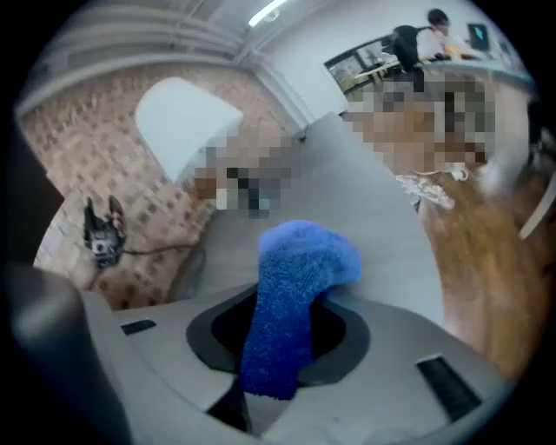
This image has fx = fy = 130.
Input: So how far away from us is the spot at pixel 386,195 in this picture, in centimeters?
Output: ~13.4 centimeters.
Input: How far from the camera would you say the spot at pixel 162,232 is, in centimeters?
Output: ~52.6 centimeters.
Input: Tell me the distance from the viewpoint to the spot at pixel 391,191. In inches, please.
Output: ~5.2 inches.
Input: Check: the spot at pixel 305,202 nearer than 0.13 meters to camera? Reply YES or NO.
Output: NO.
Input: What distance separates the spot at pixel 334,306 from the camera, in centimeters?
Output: ~6.7 centimeters.
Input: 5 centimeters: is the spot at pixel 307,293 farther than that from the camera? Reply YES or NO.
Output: YES.
